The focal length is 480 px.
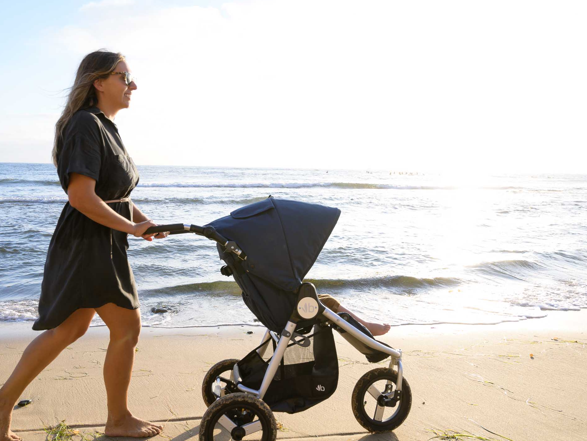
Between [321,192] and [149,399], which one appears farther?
[321,192]

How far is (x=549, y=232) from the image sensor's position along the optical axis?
11.8 meters

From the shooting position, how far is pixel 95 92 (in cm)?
232

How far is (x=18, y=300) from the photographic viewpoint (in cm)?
532

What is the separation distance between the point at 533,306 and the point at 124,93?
5097mm

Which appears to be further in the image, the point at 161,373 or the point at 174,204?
the point at 174,204

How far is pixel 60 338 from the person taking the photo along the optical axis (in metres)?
2.27

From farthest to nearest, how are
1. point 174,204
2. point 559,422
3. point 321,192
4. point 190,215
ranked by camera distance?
point 321,192 → point 174,204 → point 190,215 → point 559,422

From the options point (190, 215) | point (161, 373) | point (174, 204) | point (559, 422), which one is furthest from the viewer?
point (174, 204)

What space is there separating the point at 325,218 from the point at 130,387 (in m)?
1.84

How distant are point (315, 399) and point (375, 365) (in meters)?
1.38

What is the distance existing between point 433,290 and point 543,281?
1896mm

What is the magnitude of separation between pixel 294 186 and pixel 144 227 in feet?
84.2

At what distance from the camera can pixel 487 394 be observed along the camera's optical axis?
315 centimetres

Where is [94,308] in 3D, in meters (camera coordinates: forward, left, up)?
(2.24, 0.95, -0.41)

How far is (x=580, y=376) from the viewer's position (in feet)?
11.5

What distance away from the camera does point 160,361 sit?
3.62 metres

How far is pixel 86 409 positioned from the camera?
9.13 feet

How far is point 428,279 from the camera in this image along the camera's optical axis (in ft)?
21.6

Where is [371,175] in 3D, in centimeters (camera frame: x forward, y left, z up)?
(5422, -877, 511)

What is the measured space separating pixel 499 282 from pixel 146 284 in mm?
4869

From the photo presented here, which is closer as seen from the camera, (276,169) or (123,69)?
(123,69)

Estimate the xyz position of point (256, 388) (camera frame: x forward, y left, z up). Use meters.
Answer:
(2.46, 0.19, -0.87)
